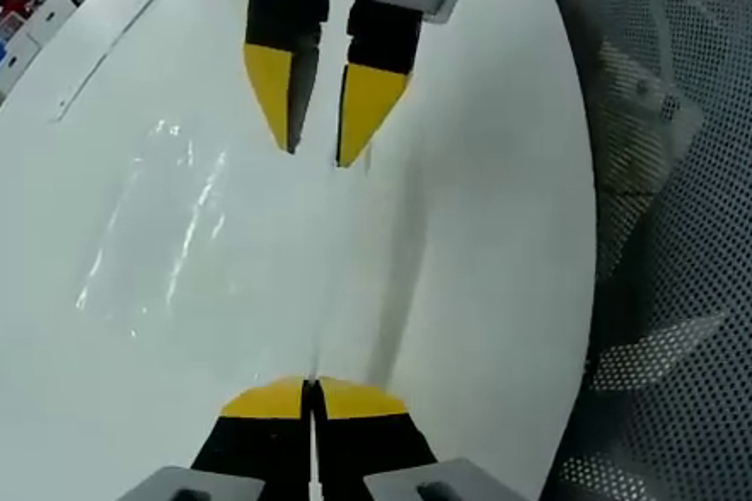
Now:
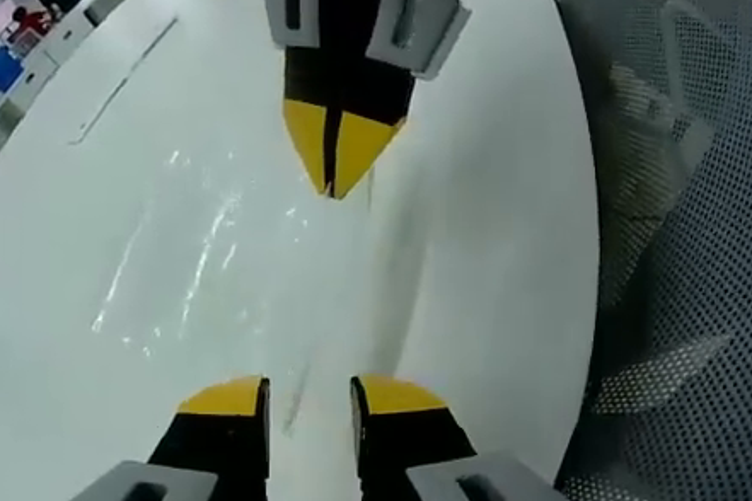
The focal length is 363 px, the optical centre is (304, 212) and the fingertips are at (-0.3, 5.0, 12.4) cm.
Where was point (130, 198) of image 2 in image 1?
[112, 172]
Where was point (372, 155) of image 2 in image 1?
[383, 112]
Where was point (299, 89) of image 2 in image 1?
[262, 33]
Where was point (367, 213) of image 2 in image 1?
[364, 184]
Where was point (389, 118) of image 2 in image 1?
[401, 68]
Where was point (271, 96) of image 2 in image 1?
[235, 49]
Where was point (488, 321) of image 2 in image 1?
[490, 301]
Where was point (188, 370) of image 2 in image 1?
[180, 354]
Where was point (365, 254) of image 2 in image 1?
[364, 227]
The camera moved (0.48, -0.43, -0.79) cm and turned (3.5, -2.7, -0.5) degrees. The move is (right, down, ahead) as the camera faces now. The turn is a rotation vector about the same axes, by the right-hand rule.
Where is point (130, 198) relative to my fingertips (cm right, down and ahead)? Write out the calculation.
Match in image 1: (112, 172)
Lens distortion: too large to triangulate
Depth by eye ≈ 31.6 cm
Right of the camera ≈ -16.5 cm
Down from the camera ≈ -1.3 cm
From the fingertips = (right, down, depth) − fingertips = (-16.5, -1.3, 31.6) − (-0.3, 5.0, 12.4) = (-16.2, -6.3, 19.2) cm
Would the fingertips close on that exact spot? no
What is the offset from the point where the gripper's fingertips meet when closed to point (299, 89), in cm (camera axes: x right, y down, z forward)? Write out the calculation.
Match in image 1: (262, 33)
Lens distortion: too large to triangulate
Depth by eye ≈ 14.1 cm
Right of the camera ≈ -0.2 cm
Down from the camera ≈ -5.0 cm
From the fingertips = (right, down, depth) − fingertips = (-0.2, -5.0, 14.1) − (-0.3, 5.0, 12.4) = (0.1, -10.0, 1.7) cm
Would the fingertips close on that exact spot? no
